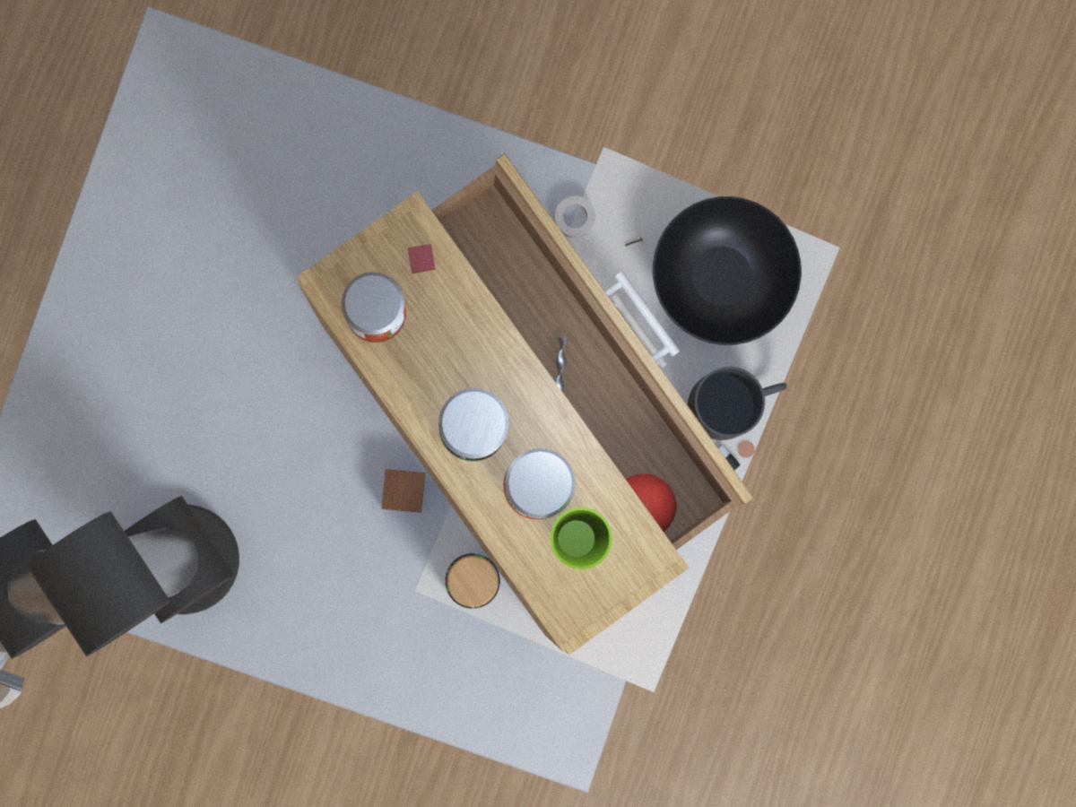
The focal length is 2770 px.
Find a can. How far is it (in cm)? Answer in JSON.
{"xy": [472, 424], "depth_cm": 290.7}
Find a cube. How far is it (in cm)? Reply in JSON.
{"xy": [403, 490], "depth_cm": 354.0}
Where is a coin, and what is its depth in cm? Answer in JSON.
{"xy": [745, 449], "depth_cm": 360.5}
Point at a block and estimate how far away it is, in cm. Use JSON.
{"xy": [421, 258], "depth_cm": 299.9}
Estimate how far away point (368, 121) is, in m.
3.615
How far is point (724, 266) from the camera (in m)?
3.615
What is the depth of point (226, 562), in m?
3.405
